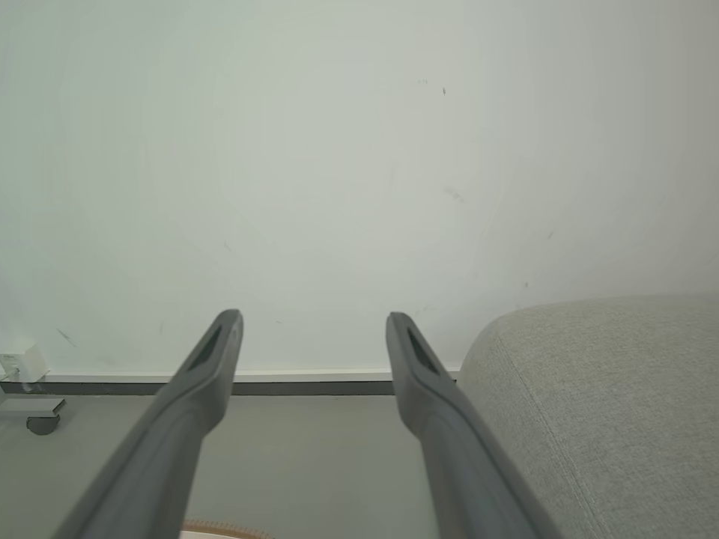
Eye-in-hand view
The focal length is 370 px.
lens-to-point at [354, 505] distance: 58 centimetres
lens-to-point at [651, 145] distance: 61 centimetres
lens-to-point at [55, 406] distance: 71 centimetres
lens-to-point at [243, 62] distance: 58 centimetres
lens-to-point at [437, 424] distance: 8 centimetres
lens-to-point at [159, 506] distance: 5 centimetres
the point at [417, 228] distance to camera: 67 centimetres
